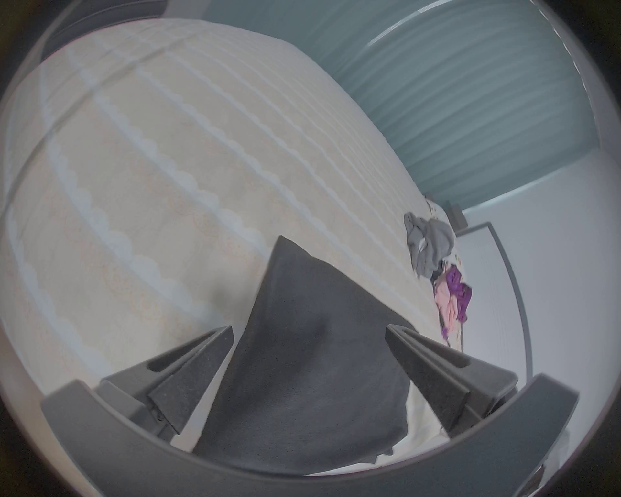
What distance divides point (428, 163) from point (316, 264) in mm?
1590

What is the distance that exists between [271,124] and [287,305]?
25.8cm

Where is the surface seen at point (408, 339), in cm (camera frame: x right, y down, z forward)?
(4.8, 4.5, 6.9)

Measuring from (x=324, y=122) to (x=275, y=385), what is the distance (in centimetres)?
48.0

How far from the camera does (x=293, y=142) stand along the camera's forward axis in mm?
239

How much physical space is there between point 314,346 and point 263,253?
3.84 inches

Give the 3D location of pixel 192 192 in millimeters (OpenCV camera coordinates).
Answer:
(-104, -50, 126)

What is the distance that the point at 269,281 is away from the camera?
142 mm

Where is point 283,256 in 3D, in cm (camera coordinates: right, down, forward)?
(-2.5, 0.7, 15.9)

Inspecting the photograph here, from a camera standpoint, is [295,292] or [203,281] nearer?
[203,281]

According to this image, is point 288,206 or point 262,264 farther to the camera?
point 288,206

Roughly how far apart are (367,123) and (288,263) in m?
0.945

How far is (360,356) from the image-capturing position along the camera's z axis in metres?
0.169

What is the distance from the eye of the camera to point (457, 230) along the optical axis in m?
1.173

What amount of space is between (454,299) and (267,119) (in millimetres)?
748

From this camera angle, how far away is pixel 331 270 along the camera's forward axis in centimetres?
19.1

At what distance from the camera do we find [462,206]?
1.299m

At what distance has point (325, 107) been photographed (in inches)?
15.95

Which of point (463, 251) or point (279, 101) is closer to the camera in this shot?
point (279, 101)

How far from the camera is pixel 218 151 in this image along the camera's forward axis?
0.152 metres

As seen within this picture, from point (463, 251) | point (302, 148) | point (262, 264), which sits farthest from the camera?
point (463, 251)

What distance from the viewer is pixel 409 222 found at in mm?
485

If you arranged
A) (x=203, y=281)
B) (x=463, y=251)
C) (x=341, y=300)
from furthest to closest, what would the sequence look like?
1. (x=463, y=251)
2. (x=341, y=300)
3. (x=203, y=281)
